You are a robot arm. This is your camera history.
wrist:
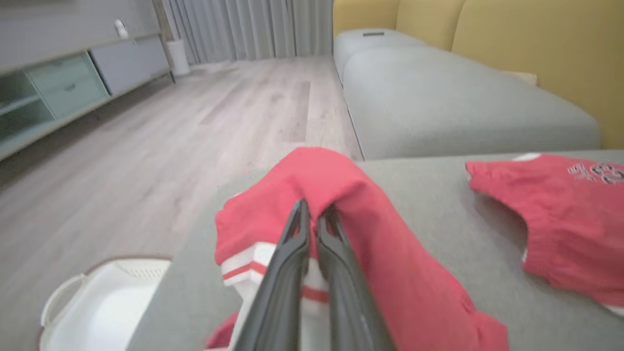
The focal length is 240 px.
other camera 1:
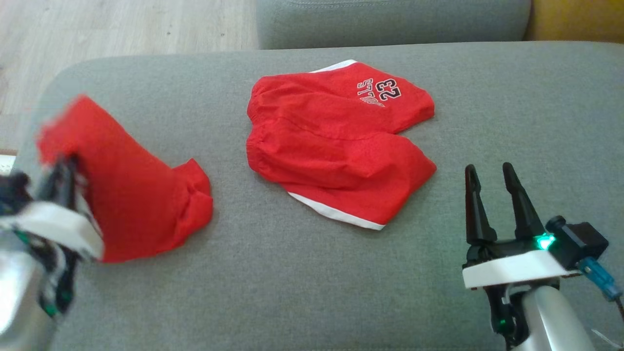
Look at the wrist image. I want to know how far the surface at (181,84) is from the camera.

around 250.6 cm

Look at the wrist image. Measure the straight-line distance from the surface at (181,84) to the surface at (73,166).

around 160.9 cm

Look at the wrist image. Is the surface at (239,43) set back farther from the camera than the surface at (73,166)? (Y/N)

Y

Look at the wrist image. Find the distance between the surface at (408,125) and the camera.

around 60.6 cm

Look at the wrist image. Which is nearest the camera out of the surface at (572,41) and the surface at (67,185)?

the surface at (572,41)

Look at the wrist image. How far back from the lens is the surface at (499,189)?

around 25.1 cm

